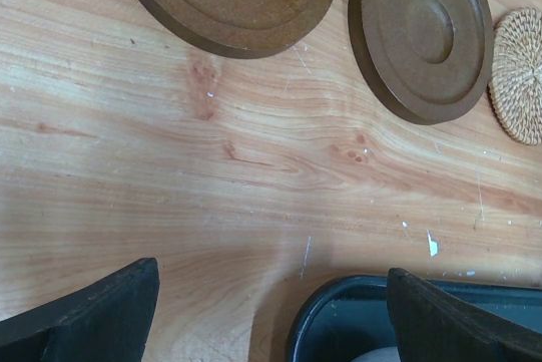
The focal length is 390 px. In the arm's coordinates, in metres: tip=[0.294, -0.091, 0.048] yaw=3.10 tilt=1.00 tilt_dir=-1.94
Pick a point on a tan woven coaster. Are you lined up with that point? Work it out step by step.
Tan woven coaster: at (530, 82)
Spot straight below the gripper: (233, 265)
Error right in the picture ≈ 0.219 m
Error up in the picture ≈ 0.129 m
Picture right, in the arm's axes = (cos(yaw), sin(yaw)) = (cos(3.10), sin(3.10)) = (-0.999, 0.042)
Picture up, in the arm's axes = (-sin(yaw), cos(yaw)) = (-0.042, -0.999)
Move = error right × picture right + error up × picture up = 0.219 × (-0.999, 0.042) + 0.129 × (-0.042, -0.999) = (-0.224, -0.120) m
Goal = tip + move = (0.294, -0.091) + (-0.224, -0.120) = (0.070, -0.211) m
Distance to move = √((-0.224)² + (-0.120)²) = 0.254 m
Lined up (within 0.02 m)? 0.254 ≥ 0.02, so no
